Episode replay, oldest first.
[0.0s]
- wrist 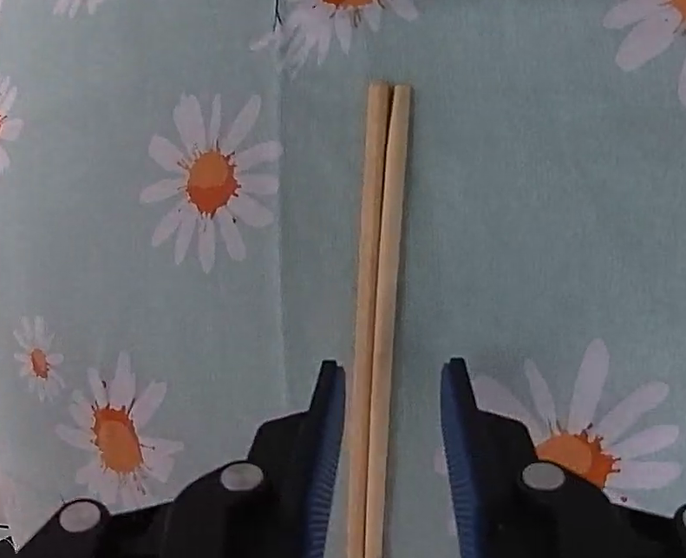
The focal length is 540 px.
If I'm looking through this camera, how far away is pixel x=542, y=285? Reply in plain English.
Roughly 4.9 inches.
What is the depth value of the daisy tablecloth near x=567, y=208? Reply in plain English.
Roughly 4.8 inches from the viewpoint.
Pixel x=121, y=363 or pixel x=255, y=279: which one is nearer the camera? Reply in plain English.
Looks like pixel x=255, y=279.
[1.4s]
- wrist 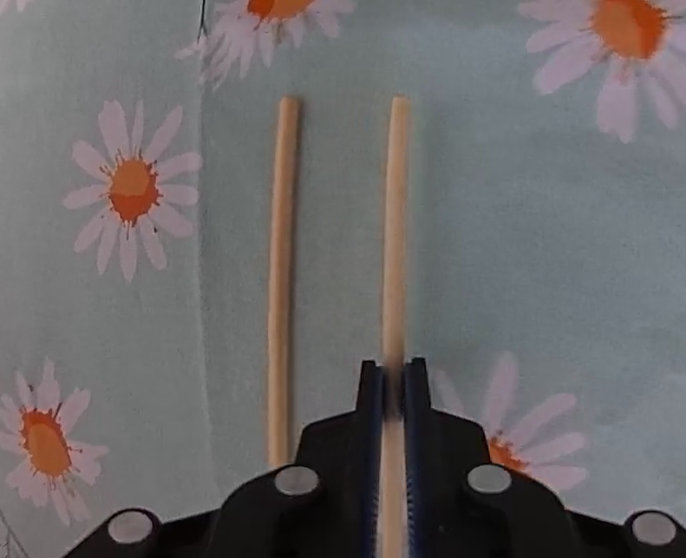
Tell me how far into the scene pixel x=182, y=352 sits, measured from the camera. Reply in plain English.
It's about 6.1 inches away.
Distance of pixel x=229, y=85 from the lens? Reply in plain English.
Looks like 5.8 inches.
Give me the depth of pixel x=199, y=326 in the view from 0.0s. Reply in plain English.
Depth: 6.5 inches.
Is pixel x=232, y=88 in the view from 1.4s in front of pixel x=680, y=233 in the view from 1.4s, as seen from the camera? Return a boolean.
False
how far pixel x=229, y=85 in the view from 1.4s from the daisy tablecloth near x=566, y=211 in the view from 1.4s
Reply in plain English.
It's about 4.0 inches.
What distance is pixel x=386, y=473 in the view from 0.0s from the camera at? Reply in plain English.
Around 5.6 inches.
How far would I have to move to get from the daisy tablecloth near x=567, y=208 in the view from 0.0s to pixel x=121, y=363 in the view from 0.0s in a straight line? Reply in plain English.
6.1 inches
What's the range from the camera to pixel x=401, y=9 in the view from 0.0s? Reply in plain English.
Pixel x=401, y=9 in the view from 0.0s sits about 5.3 inches away.
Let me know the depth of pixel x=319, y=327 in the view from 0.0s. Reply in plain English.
Its depth is about 5.8 inches.
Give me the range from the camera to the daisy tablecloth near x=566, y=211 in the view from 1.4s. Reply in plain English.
Around 5.0 inches.
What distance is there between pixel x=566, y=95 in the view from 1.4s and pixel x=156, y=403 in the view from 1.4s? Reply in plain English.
Roughly 5.9 inches in a straight line.
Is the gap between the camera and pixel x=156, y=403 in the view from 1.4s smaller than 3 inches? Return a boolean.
False
